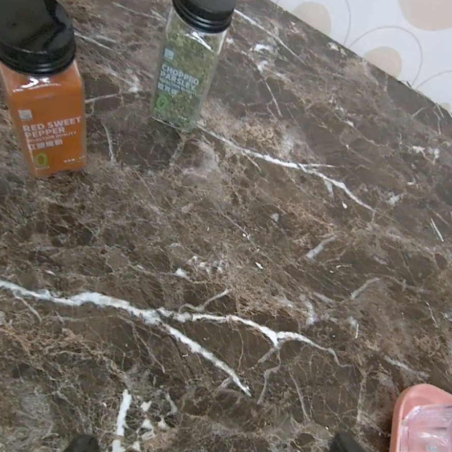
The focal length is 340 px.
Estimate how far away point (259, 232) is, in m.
0.31
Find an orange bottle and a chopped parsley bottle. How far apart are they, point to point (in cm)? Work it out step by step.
Orange bottle: at (28, 24), depth ≈ 17.7 cm
Chopped parsley bottle: at (199, 20), depth ≈ 22.8 cm
Difference across the image ≈ 9.3 cm
Depth difference = 22.8 - 17.7 = 5.1 cm
Distance = √(difference across the image² + depth difference²) = √(9.3² + 5.1²) = 10.6 cm
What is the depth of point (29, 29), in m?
0.18
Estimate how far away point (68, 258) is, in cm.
25.0
